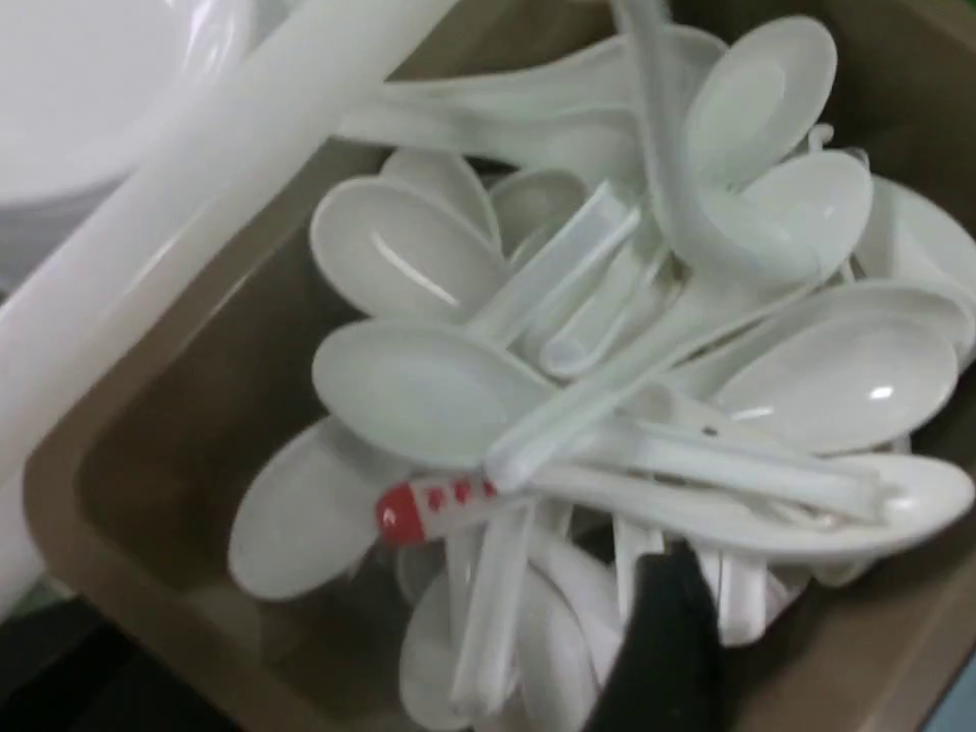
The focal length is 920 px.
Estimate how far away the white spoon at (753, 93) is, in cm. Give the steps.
True span ≈ 3.5 cm
Endpoints: (716, 65), (806, 133)
Apparent span = √((806 - 716)² + (133 - 65)²) = 113 px
Depth = focal length × true span / apparent span = 920 × 3.5 / 113 = 28.5 cm
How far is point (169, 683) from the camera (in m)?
0.303
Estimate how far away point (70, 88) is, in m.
0.231
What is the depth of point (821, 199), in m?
0.279
